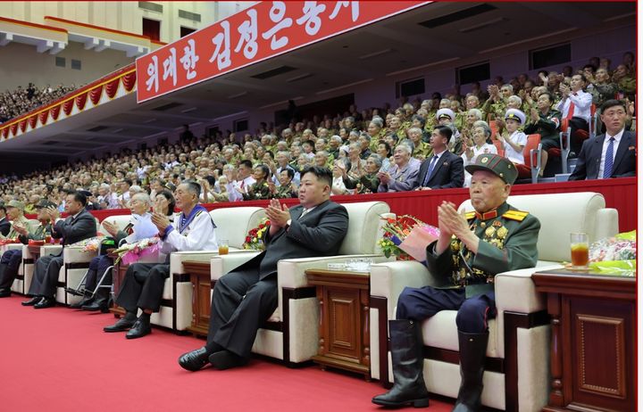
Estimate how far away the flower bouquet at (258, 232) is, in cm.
396.5
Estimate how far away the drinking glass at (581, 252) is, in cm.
209.2
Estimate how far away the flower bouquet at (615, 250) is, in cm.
211.9
